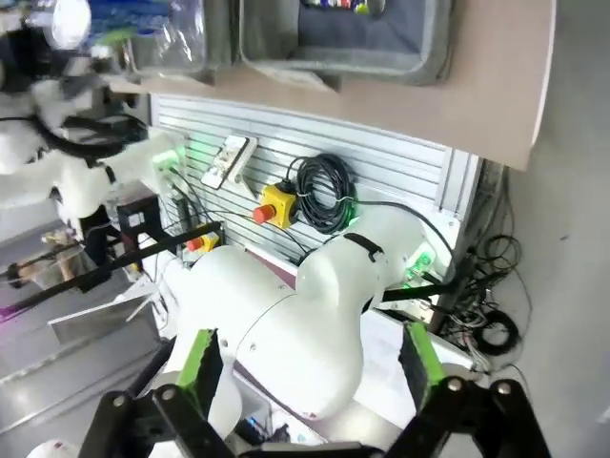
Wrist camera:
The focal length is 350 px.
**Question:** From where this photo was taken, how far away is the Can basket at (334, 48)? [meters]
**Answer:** 0.440 meters

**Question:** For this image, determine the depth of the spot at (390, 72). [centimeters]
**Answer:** 32.7 centimeters

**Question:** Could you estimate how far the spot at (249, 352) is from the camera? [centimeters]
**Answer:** 35.6 centimeters

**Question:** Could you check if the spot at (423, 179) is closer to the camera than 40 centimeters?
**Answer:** No

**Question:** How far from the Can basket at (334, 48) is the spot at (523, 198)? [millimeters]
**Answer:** 990 millimeters

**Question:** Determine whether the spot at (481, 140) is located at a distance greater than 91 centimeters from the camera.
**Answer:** No

